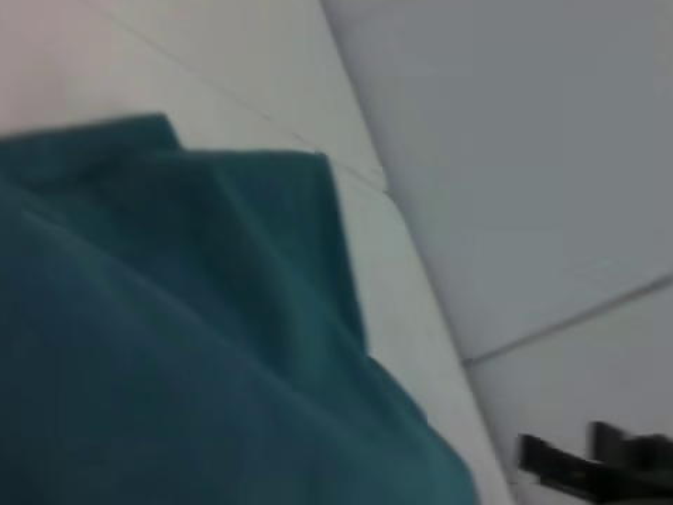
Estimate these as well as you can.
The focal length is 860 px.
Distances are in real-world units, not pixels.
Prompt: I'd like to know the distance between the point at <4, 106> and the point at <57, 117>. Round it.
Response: I'd say 3 cm.

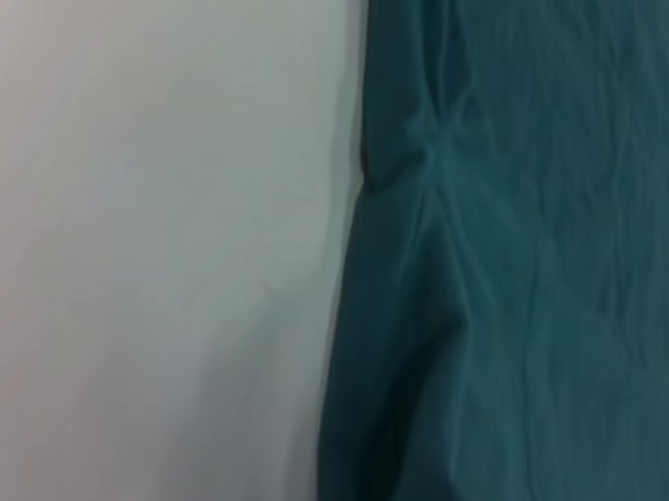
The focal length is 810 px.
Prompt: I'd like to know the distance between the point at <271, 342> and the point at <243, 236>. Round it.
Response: I'd say 3 cm.

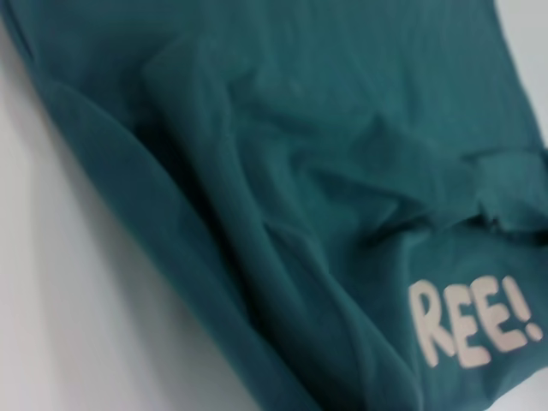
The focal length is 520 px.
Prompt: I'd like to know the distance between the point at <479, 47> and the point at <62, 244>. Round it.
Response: I'd say 45 cm.

